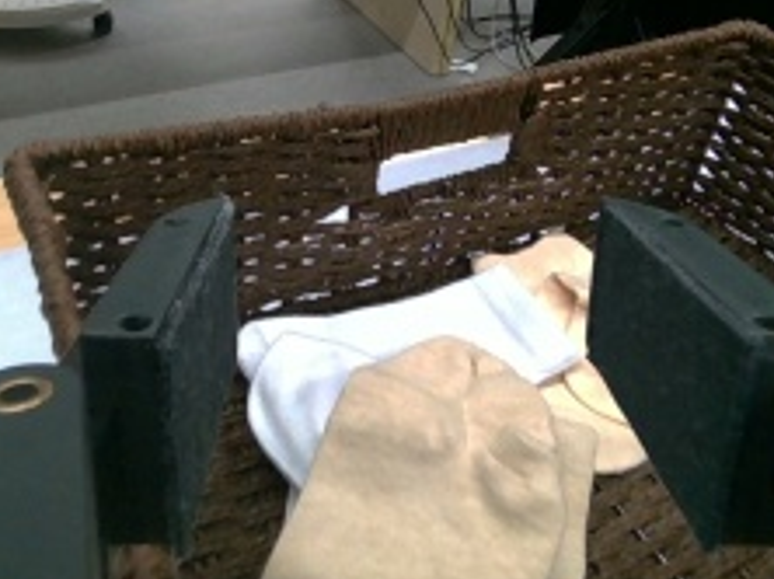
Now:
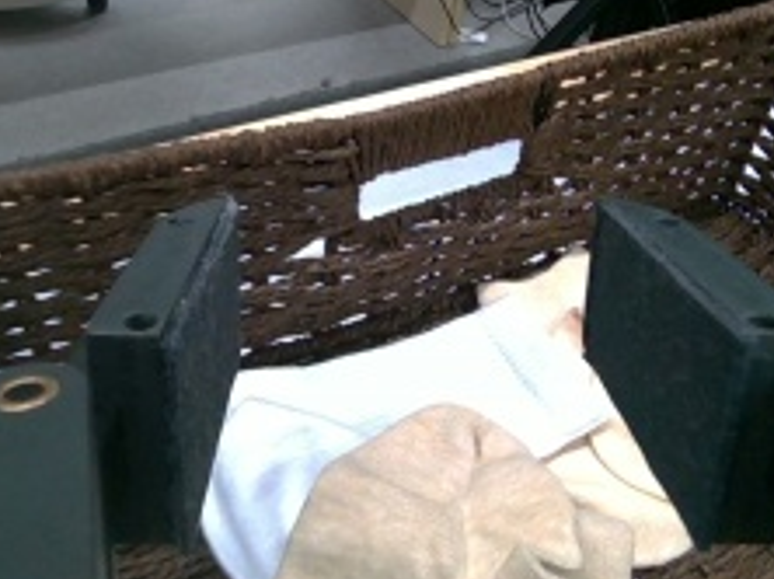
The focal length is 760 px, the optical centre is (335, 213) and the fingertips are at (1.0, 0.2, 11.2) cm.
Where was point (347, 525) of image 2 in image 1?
[374, 409]
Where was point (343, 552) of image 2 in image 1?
[371, 429]
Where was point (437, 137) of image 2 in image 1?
[442, 126]
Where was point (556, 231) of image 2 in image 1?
[539, 214]
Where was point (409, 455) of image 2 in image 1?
[419, 369]
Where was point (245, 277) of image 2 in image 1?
[284, 237]
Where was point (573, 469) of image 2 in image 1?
[551, 398]
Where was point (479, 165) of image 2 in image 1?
[475, 152]
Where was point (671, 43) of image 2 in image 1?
[635, 57]
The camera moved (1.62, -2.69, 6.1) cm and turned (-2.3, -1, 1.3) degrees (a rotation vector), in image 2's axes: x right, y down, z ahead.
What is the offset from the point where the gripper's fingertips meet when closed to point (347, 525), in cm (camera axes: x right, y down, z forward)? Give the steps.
In image 1: (374, 409)
Lens distortion: small
With the camera's turn undone = (374, 409) rotated by (2.3, 1, -1.3) degrees = (391, 376)
Parallax in y = 376 - 525 = -149 px
Pixels from centre = 376 - 213 = 163 px
Depth = (focal length * move down - pixels from centre * move ahead) / parallax = (760 * (-2.69) - 163 * 6.1) / (-149) = (-2044.4 - 994.3) / (-149) = -3038.7 / (-149) = 20.4 cm
Right of the camera = (x - centre x) * depth / focal length = (347 - 335) * 20.4 / 760 = 0.3 cm
Down from the camera = (y - centre y) * depth / focal length = (525 - 213) * 20.4 / 760 = 8.4 cm
Offset = (right, down, depth) - fingertips = (0.3, 8.4, 20.4) - (1.0, 0.2, 11.2) = (-0.7, 8.2, 9.2) cm
Between the fingers? no
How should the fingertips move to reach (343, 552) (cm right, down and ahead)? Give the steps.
In image 1: (371, 429)
Lens distortion: small
With the camera's turn undone = (371, 429) rotated by (2.3, 1, -1.3) degrees = (388, 396)
Parallax in y = 396 - 552 = -156 px
Pixels from centre = 396 - 213 = 183 px
Depth = (focal length * move down - pixels from centre * move ahead) / parallax = (760 * (-2.69) - 183 * 6.1) / (-156) = (-2044.4 - 1116.3) / (-156) = -3160.7 / (-156) = 20.3 cm
Right of the camera = (x - centre x) * depth / focal length = (343 - 335) * 20.3 / 760 = 0.2 cm
Down from the camera = (y - centre y) * depth / focal length = (552 - 213) * 20.3 / 760 = 9.1 cm
Offset = (right, down, depth) - fingertips = (0.2, 9.1, 20.3) - (1.0, 0.2, 11.2) = (-0.8, 8.9, 9.1) cm
Between the fingers? no
